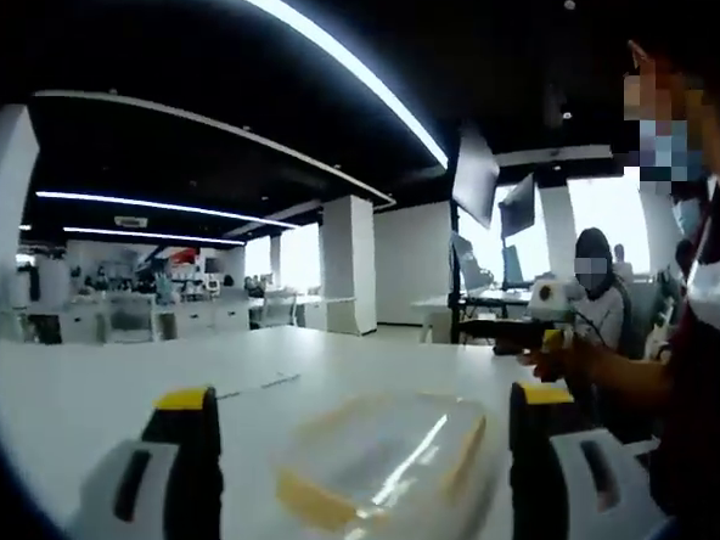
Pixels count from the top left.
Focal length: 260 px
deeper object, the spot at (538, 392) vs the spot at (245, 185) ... spot at (245, 185)
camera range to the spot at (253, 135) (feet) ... 8.1
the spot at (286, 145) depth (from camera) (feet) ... 10.2
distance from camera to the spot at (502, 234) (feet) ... 5.5
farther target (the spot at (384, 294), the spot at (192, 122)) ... spot at (384, 294)
